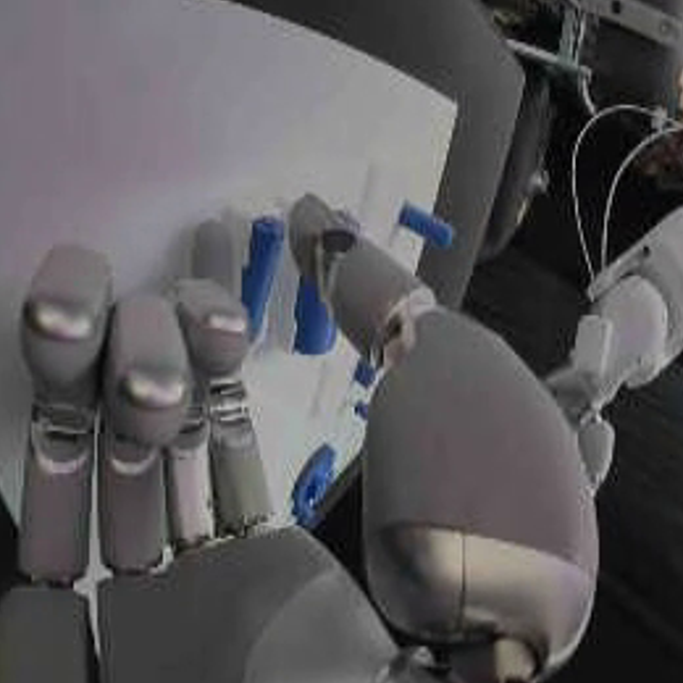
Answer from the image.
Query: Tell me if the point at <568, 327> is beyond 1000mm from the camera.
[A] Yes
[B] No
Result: A
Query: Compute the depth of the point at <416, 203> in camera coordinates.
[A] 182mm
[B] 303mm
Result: B
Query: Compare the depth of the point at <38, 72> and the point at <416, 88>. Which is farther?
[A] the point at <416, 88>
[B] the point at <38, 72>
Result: A
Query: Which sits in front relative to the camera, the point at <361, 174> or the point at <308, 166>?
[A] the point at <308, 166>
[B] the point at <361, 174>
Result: A
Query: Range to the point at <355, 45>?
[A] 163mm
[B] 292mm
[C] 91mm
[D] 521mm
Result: A
